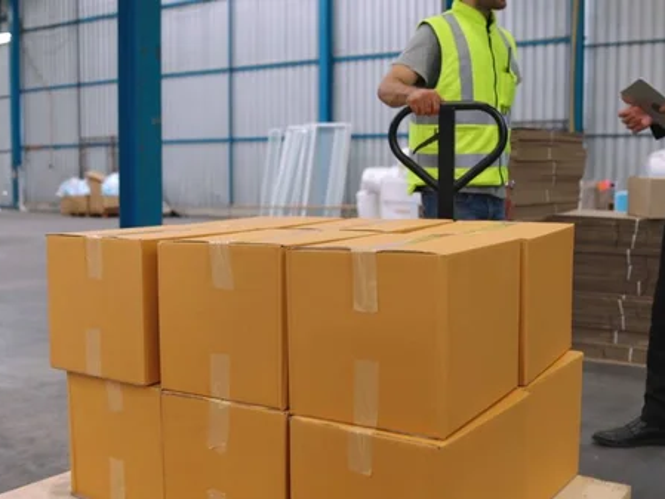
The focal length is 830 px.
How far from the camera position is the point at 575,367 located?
217 centimetres

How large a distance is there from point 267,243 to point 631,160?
1152 cm

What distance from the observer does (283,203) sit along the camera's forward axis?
1452 centimetres

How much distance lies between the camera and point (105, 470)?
6.21 ft

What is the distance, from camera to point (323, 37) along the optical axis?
14996mm

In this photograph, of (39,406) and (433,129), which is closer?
(433,129)

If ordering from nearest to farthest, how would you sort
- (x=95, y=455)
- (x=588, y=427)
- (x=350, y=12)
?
(x=95, y=455) → (x=588, y=427) → (x=350, y=12)

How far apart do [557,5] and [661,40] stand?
1.68 metres

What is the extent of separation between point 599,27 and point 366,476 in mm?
12146

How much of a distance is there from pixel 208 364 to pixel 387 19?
1361 cm

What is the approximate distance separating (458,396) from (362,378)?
168 millimetres

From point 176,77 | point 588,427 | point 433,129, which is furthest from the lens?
point 176,77

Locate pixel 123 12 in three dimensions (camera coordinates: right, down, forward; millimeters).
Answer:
(-1022, -1160, 4053)

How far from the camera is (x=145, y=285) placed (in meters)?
1.74

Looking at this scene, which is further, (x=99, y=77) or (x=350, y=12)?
(x=99, y=77)

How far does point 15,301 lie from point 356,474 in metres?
5.77

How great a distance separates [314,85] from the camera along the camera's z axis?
50.4 ft

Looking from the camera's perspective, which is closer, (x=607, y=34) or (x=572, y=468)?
(x=572, y=468)

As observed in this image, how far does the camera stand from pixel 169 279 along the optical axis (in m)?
1.69

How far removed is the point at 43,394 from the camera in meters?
3.87

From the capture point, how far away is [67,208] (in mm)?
18230

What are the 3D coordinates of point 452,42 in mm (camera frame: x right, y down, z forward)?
(390, -676, 2736)

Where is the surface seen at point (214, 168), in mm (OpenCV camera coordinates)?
(-2444, -1680, 17144)
